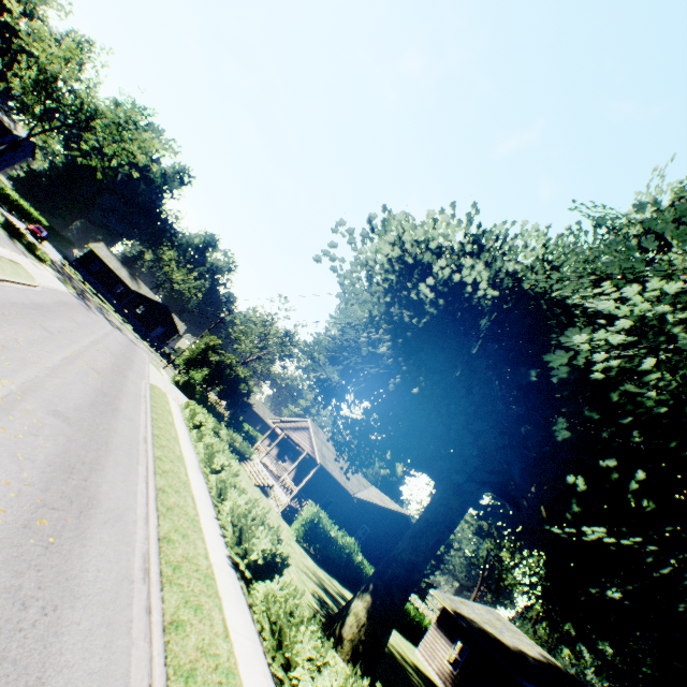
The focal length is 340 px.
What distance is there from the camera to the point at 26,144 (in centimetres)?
6153

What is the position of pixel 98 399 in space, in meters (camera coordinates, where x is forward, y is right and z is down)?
(13.34, -9.53, 2.19)

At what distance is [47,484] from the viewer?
6.77 metres

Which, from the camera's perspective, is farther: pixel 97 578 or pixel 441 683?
pixel 441 683

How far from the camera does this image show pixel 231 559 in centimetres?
1073

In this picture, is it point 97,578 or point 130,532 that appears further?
point 130,532

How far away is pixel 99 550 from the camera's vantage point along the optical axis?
643 centimetres

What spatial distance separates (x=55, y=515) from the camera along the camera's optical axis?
20.4 ft

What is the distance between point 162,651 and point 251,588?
467 centimetres

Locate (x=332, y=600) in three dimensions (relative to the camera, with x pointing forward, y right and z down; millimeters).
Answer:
(16938, -556, 12677)

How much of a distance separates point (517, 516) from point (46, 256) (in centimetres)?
4292

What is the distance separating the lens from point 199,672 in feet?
18.9

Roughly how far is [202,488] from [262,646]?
24.8ft

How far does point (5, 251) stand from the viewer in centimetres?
2222

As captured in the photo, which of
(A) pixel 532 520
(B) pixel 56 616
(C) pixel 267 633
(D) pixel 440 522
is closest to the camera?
(B) pixel 56 616

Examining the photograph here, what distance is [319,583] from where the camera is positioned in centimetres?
1767

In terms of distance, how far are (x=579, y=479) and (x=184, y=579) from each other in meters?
9.64

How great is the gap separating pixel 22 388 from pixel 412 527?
1392cm

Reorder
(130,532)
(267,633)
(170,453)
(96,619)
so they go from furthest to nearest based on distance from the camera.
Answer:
1. (170,453)
2. (267,633)
3. (130,532)
4. (96,619)

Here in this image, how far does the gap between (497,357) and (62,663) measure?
34.4 ft

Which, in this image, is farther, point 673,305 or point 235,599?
point 235,599

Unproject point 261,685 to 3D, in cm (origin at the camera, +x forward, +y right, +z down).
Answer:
(682, -163, 679)

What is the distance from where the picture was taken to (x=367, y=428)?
17.9 metres
